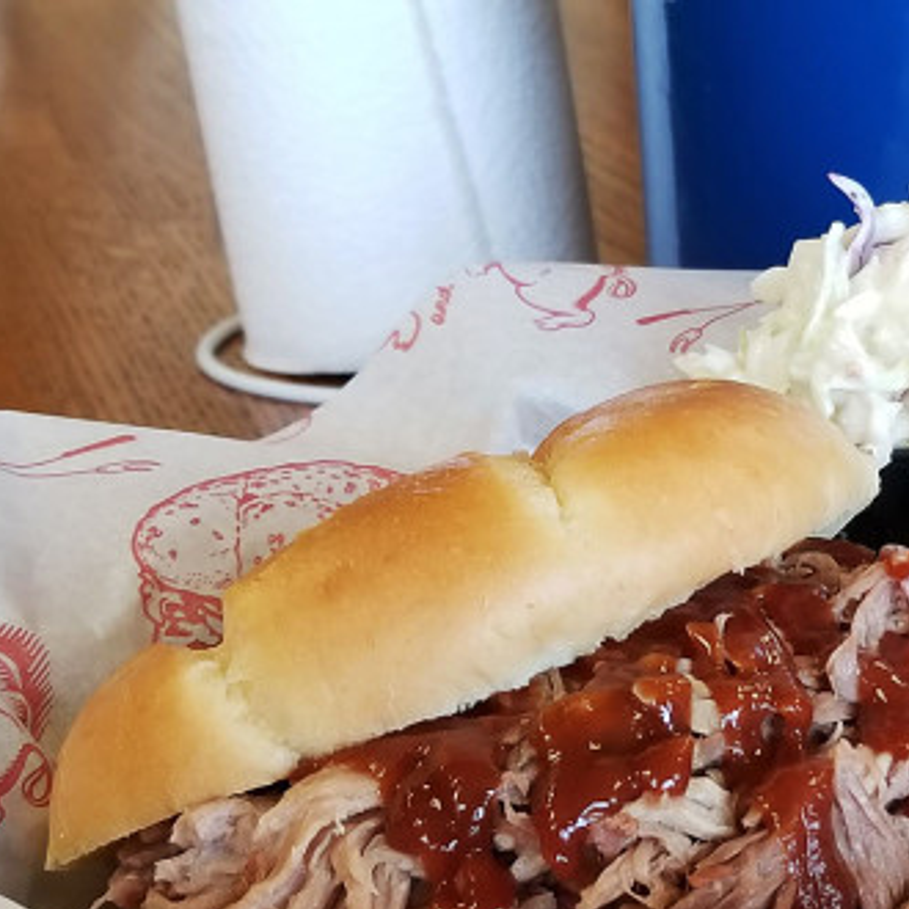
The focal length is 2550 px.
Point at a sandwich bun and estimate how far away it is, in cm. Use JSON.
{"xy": [458, 596], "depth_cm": 32.6}
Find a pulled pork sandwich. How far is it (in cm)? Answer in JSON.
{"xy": [596, 756], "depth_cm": 32.3}
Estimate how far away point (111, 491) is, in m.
0.401
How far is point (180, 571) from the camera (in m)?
0.394
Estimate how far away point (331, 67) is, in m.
0.532
